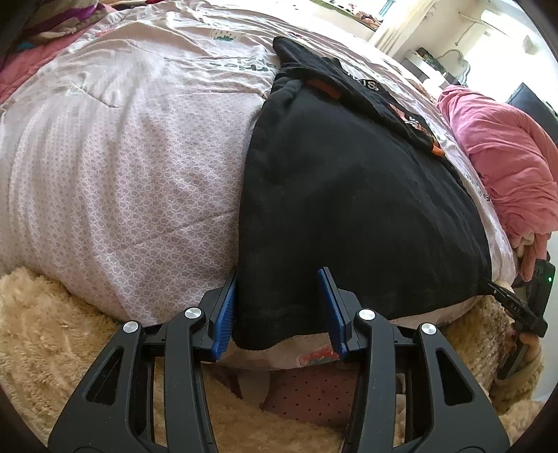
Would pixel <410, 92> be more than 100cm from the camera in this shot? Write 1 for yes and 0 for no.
0

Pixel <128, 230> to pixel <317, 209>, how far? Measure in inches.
about 4.3in

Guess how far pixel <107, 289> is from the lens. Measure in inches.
about 3.0in

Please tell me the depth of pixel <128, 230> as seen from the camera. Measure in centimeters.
about 9.1cm

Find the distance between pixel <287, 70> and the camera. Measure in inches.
about 8.3in

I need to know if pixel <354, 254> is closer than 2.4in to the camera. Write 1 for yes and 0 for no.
0

